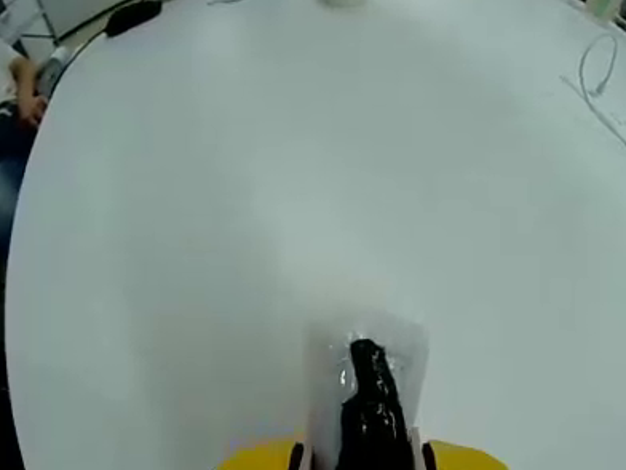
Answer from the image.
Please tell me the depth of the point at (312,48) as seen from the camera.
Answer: around 28.8 centimetres
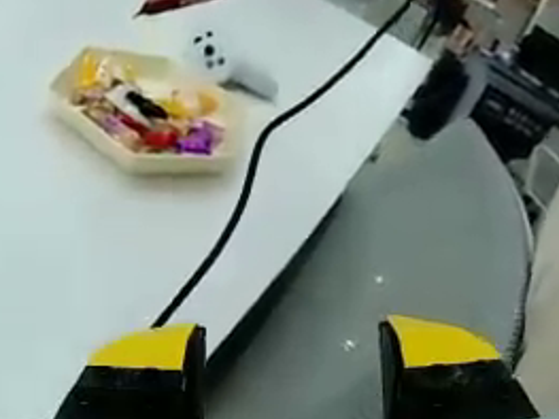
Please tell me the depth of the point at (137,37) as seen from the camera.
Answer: around 60.0 centimetres
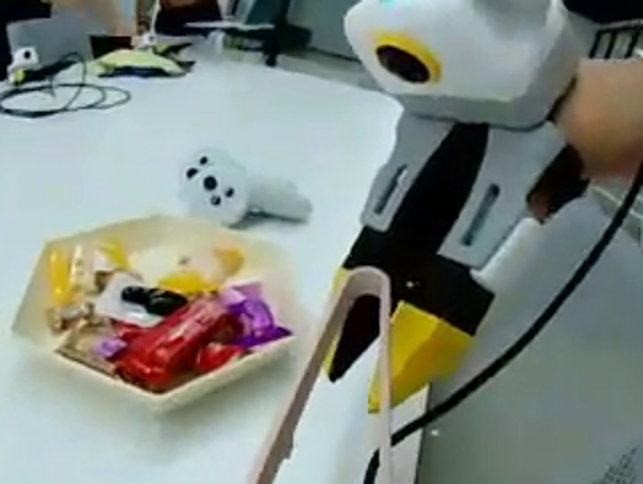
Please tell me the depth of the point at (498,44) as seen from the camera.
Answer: around 15.0 centimetres
